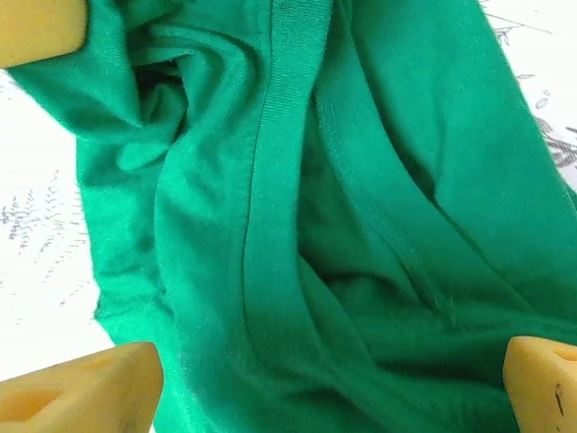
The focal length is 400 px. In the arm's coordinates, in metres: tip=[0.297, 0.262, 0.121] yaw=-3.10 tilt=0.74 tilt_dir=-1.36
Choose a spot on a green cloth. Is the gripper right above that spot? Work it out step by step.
Green cloth: pixel (332, 214)
Where the gripper would land: (345, 351)
Gap right in the picture: about -0.005 m
Gap up in the picture: about 0.045 m
Picture right, in the arm's axes = (cos(yaw), sin(yaw)) = (cos(-3.10), sin(-3.10)) = (-0.999, -0.042)
Picture up, in the arm's axes = (-sin(yaw), cos(yaw)) = (0.042, -0.999)
Move = gap right * picture right + gap up * picture up = -0.005 * (-0.999, -0.042) + 0.045 * (0.042, -0.999) = (0.007, -0.045) m
Goal = tip + move = (0.297, 0.262) + (0.007, -0.045) = (0.304, 0.217) m
Length of the move = sqrt(0.007^2 + (-0.045)^2) = 0.046 m
Lined up (within 0.02 m)? 0.046 >= 0.02, so no
